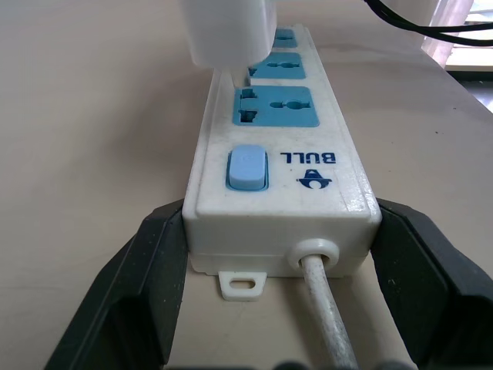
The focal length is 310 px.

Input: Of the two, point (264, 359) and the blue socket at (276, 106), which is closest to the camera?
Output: point (264, 359)
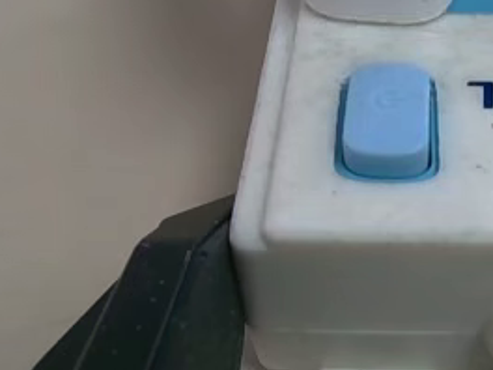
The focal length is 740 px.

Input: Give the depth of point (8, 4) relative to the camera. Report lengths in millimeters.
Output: 175 mm
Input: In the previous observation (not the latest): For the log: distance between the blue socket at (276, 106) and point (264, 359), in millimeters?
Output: 94 mm
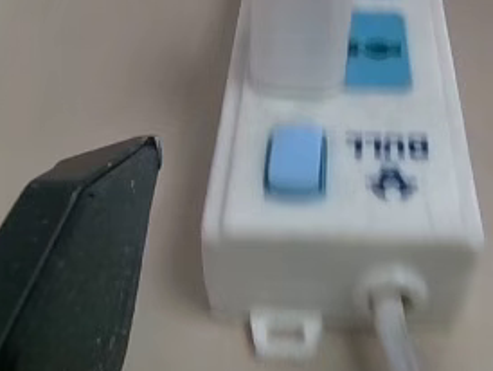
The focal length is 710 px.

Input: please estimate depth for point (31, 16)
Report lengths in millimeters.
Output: 239 mm
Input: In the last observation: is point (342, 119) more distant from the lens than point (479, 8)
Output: no
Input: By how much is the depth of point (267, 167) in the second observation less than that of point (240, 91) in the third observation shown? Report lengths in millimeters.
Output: 74 mm
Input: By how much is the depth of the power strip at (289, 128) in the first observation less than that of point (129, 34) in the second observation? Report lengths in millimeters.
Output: 50 mm
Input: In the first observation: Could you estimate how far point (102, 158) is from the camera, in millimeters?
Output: 145 mm
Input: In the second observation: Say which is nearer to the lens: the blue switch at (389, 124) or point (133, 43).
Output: the blue switch at (389, 124)
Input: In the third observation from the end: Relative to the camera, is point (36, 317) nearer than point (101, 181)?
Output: yes
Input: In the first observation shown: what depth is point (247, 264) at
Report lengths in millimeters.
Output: 98 mm
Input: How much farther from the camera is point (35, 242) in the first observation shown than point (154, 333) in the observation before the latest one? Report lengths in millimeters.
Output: 42 mm
